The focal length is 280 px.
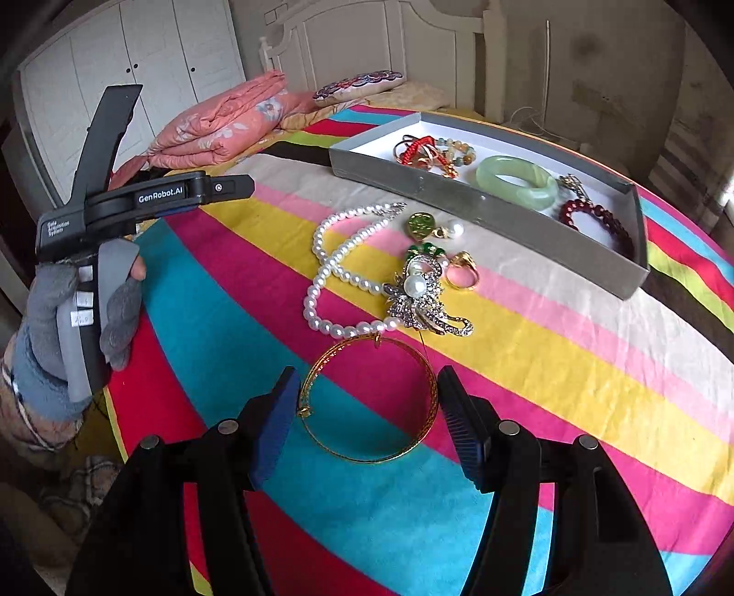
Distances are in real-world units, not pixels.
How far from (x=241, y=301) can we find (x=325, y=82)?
1597mm

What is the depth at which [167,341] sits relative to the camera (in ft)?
0.536

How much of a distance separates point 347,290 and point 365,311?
0.020 meters

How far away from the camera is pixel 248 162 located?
13.73 inches

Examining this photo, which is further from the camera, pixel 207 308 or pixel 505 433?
pixel 207 308

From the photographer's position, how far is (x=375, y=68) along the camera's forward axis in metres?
0.976

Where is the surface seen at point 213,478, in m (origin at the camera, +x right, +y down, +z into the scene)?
(-0.038, 0.043, 0.051)

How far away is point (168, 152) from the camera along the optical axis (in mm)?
920

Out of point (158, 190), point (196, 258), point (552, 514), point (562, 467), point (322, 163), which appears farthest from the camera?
point (322, 163)

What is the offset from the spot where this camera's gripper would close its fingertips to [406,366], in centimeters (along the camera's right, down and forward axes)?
(1.7, -0.6, 0.7)

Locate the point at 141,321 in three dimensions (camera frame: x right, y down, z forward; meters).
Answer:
(-0.191, 0.015, 0.181)

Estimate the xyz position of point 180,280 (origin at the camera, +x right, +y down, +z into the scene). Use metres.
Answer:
(-0.161, -0.019, 0.203)

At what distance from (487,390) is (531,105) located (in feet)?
3.673

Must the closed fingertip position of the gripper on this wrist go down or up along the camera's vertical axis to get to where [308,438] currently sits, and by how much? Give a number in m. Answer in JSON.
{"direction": "down", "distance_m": 0.027}

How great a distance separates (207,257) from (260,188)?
0.112 meters

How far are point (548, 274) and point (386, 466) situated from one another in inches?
5.98

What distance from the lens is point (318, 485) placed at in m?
0.104

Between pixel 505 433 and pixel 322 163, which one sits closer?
pixel 505 433

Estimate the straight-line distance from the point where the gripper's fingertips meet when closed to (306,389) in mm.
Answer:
33

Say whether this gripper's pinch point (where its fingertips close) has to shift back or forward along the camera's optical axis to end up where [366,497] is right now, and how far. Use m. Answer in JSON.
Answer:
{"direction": "back", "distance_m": 0.030}

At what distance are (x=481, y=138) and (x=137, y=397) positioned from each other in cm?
42.5

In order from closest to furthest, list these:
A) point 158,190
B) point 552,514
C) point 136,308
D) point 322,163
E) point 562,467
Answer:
point 562,467 → point 552,514 → point 158,190 → point 136,308 → point 322,163

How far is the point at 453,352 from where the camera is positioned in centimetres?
13.7

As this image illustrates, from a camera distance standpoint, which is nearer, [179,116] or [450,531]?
[450,531]

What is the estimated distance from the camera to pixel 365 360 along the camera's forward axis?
141 mm

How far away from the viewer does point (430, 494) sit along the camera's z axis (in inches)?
3.81

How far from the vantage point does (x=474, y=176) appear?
0.240 m
